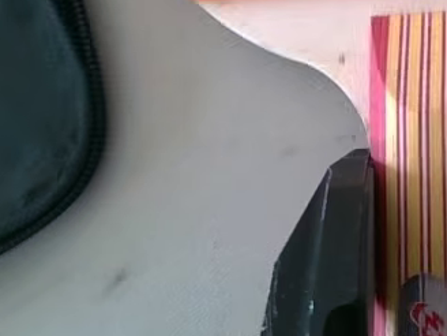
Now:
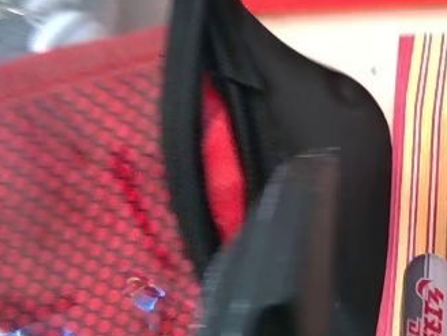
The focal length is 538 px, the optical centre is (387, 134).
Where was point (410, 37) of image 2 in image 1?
moved
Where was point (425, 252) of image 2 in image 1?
moved
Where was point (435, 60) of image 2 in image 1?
moved
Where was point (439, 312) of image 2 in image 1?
moved
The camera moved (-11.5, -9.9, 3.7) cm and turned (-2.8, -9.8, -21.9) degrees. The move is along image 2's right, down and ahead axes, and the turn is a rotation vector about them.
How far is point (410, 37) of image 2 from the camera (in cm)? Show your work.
In image 1: it moved, so can't triangulate
Estimated depth ≈ 10.9 cm
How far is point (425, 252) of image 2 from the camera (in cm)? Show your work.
In image 1: it moved, so can't triangulate
Estimated depth ≈ 10.1 cm
